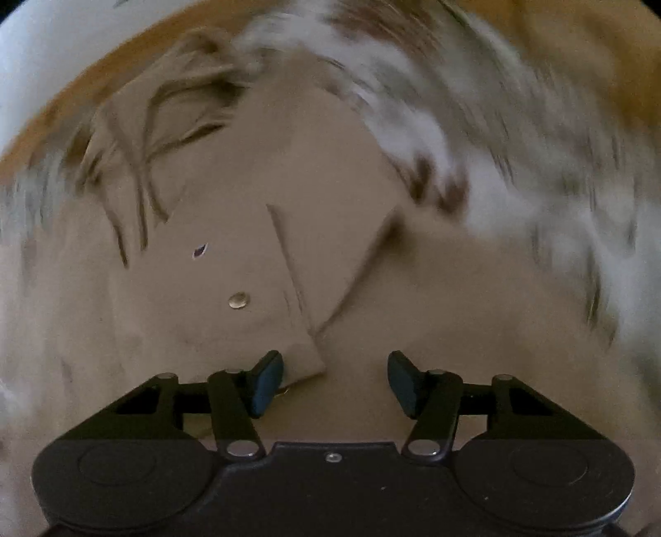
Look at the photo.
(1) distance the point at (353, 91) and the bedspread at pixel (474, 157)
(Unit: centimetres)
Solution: The distance is about 13.7 cm.
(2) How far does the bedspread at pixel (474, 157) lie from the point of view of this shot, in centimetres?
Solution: Close to 17.4 cm.
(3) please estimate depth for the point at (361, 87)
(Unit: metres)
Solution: It's 0.239 m away.
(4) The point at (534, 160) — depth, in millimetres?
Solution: The camera is 160 mm from the point at (534, 160).
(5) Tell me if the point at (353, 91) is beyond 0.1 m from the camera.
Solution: Yes.
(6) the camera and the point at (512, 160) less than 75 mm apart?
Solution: No.
